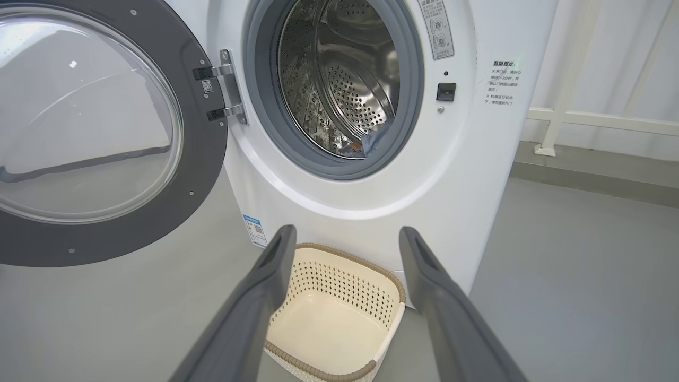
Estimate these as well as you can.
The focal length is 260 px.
camera to the spot at column 158, row 198 distance pls
Tell me briefly.
=> Roughly 456 mm.
Is it the spot at column 271, row 118 or the spot at column 89, row 271 that's farther from the camera? Tell me briefly.
=> The more distant is the spot at column 89, row 271.
Is it the spot at column 318, row 345 or the spot at column 441, row 104 that's closer to the camera? Tell me briefly.
=> Should be the spot at column 441, row 104.
Can you tell how far the spot at column 147, row 306 is from the camera? Tell me briefly.
=> It's roughly 606 mm from the lens.
Guess how far the spot at column 587, row 315 is from the lens. Tell me briefly.
=> The camera is 509 mm from the spot at column 587, row 315.
